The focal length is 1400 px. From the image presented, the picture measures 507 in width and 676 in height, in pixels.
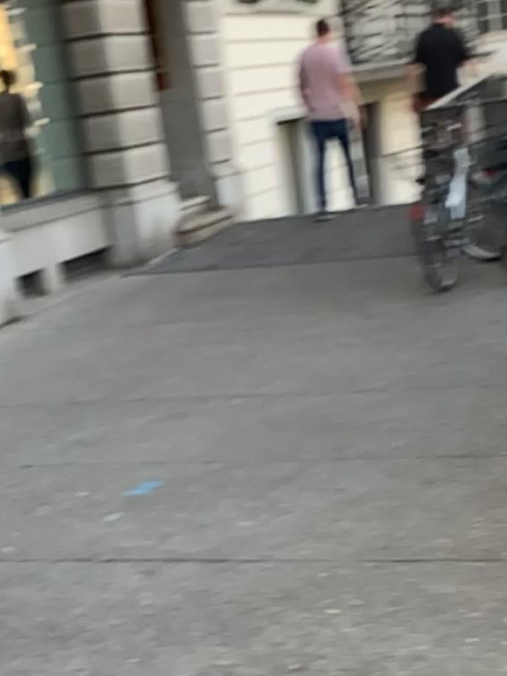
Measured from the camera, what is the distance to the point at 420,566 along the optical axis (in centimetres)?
411

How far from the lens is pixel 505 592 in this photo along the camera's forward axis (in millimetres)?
3813

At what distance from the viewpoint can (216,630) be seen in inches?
149

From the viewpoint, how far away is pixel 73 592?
4.23 meters
